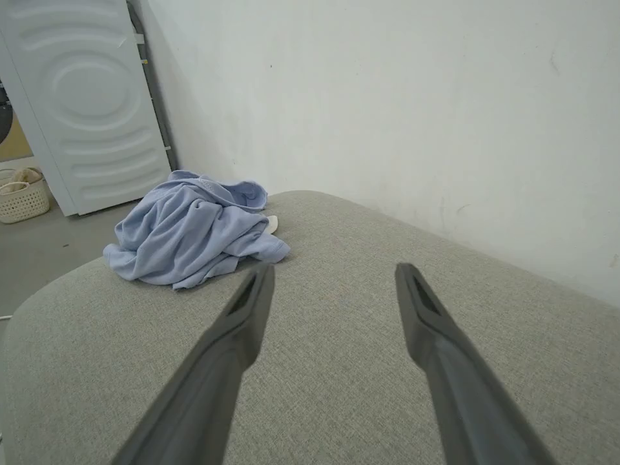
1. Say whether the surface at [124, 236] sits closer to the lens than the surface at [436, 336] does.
No.
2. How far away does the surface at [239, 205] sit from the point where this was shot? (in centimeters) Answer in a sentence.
Looking through the camera, the surface at [239, 205] is about 41.6 cm away.
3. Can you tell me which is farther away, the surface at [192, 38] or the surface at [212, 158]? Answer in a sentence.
Of the surface at [192, 38] and the surface at [212, 158], the more distant from the viewpoint is the surface at [212, 158].
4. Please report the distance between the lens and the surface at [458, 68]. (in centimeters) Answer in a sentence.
In camera coordinates, the surface at [458, 68] has a depth of 45.6 cm.
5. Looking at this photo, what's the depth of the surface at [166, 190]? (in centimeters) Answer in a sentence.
The surface at [166, 190] has a depth from the camera of 40.1 cm.
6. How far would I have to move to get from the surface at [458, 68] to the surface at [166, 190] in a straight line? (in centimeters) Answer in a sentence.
distance from the surface at [458, 68] to the surface at [166, 190] is roughly 44.5 cm
